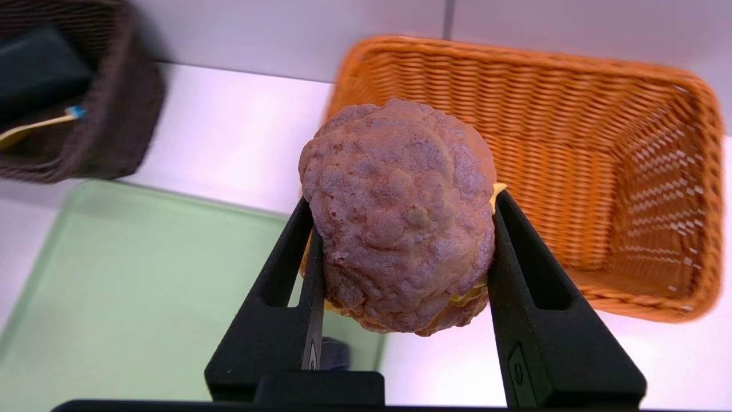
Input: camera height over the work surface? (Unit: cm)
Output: 35.9
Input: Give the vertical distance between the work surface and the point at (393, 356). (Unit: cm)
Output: 0.0
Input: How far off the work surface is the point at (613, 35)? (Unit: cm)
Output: 11.4
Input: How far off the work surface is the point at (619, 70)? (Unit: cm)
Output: 9.4
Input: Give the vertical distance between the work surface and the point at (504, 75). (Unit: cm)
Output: 7.7
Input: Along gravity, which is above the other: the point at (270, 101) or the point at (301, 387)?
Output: point at (301, 387)
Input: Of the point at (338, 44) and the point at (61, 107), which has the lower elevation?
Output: point at (61, 107)
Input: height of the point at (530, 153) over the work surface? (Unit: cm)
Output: 1.6
